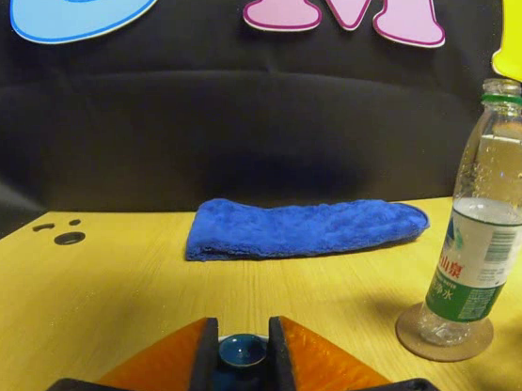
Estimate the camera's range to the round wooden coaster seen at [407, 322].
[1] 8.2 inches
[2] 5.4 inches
[1] 8.2 inches
